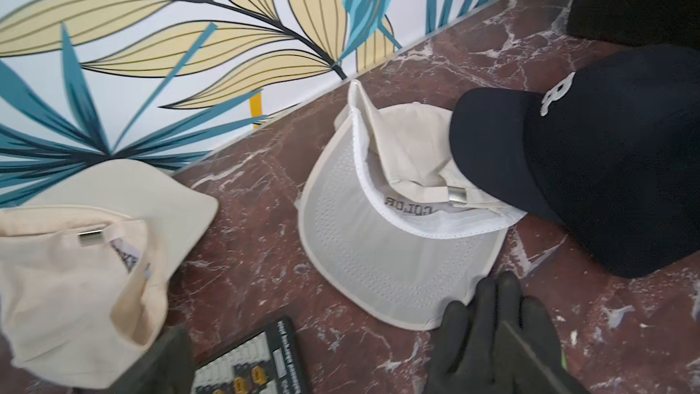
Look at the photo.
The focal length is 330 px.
Scanning the photo from the right edge inward, does the white baseball cap located at <80, 254> show up earlier than the black cap located at <654, 155>? no
To crop this photo so the black cap located at <654, 155> is cut out but the white baseball cap located at <80, 254> stays in, which side should be trimmed: left or right? right
If the camera moved only as far as the white baseball cap located at <80, 254> is away, would it still fall short of the black cap located at <654, 155>? no
In a depth map coloured red for near and blue for far, would the white baseball cap located at <80, 254> be bluer than the black cap located at <654, 155>? yes
